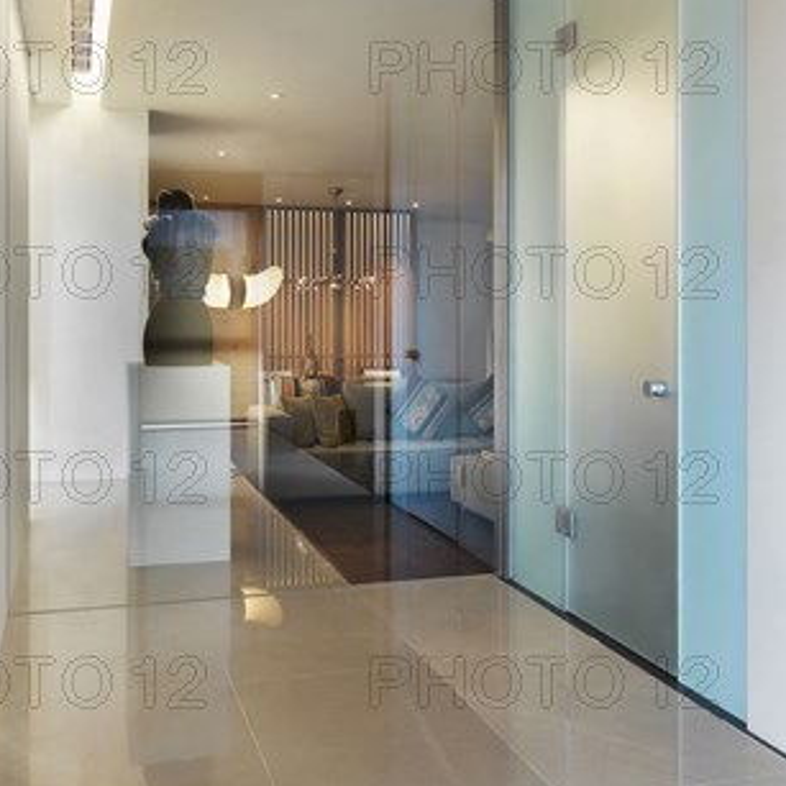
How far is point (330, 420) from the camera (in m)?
4.416
